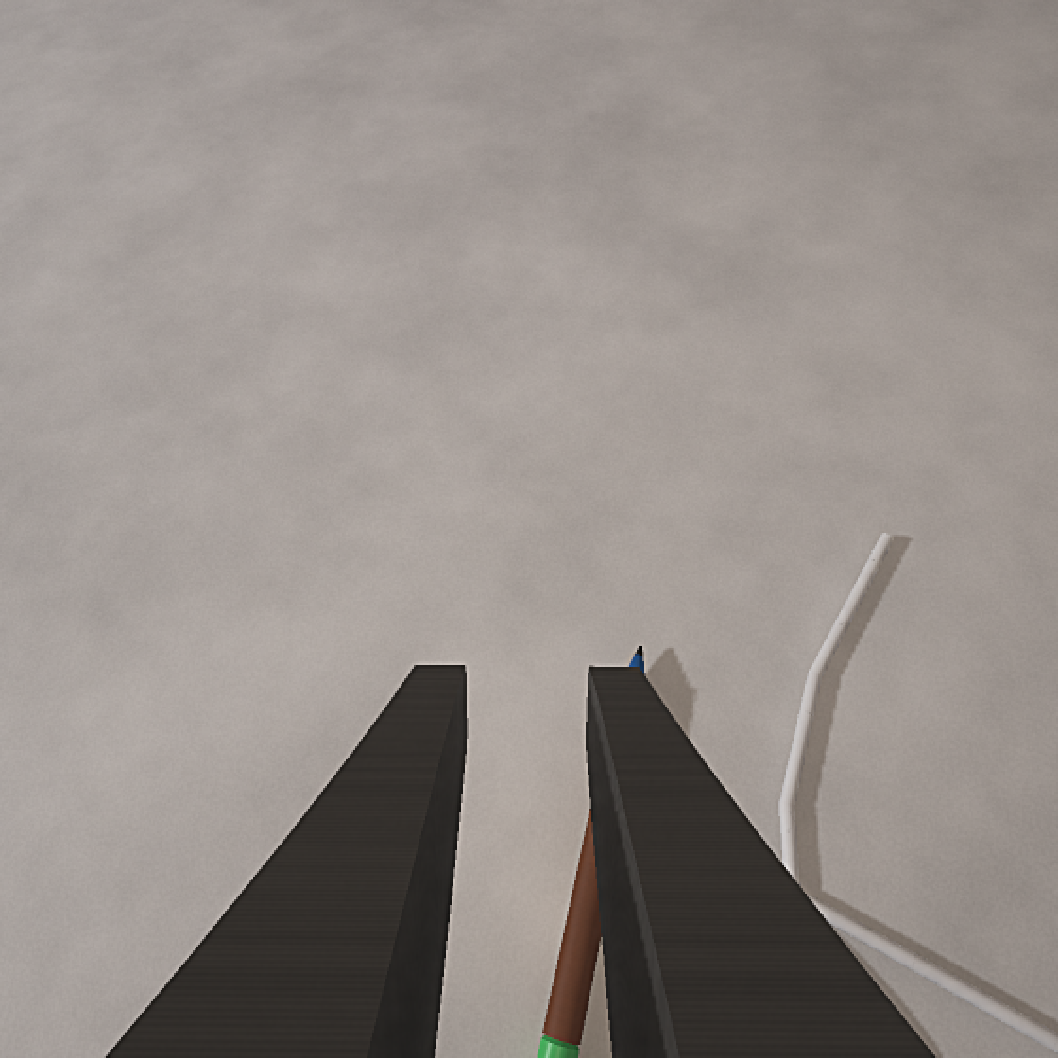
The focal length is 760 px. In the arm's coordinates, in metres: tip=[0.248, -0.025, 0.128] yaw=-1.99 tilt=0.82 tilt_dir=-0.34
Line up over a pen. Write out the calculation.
Pen: at (577, 953)
Going straight down, the gripper lands at: (558, 815)
Offset right in the picture ~ 0.005 m
Offset up in the picture ~ -0.033 m
Picture right, in the arm's axes = (cos(yaw), sin(yaw)) = (cos(-1.99), sin(-1.99)) = (-0.407, -0.913)
Picture up, in the arm's axes = (-sin(yaw), cos(yaw)) = (0.913, -0.407)
Move = offset right * picture right + offset up * picture up = 0.005 * (-0.407, -0.913) + (-0.033) * (0.913, -0.407) = (-0.032, 0.009) m
Target = tip + move = (0.248, -0.025) + (-0.032, 0.009) = (0.216, -0.016) m
Length of the move = sqrt((-0.032)**2 + 0.009**2) = 0.033 m
Lined up already (within 0.02 m)? 0.033 >= 0.02, so no
